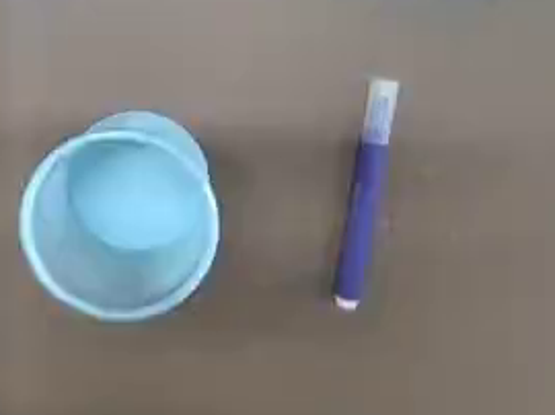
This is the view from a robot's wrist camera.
- Report the depth value at the point at (391, 11). (Unit: centimeters)
= 43.8
- How far apart are the point at (391, 11) and the point at (54, 42) in real space, point to point (centimeters)?
= 18.3
- camera to the point at (301, 263) distance pls
(Unit: centimeters)
= 46.8
- Looking at this photo, what's the depth of the point at (159, 253) (centimeters)?
= 44.3
- Based on this photo, what's the distance between the point at (120, 227) and the point at (270, 7) (centimeters)?
= 14.8
- What's the range from the camera to the point at (270, 7) (centimeters)?
= 43.1
- Am I right that the point at (424, 395) is closer to the camera than the point at (54, 42), or not? (Y/N)
= N
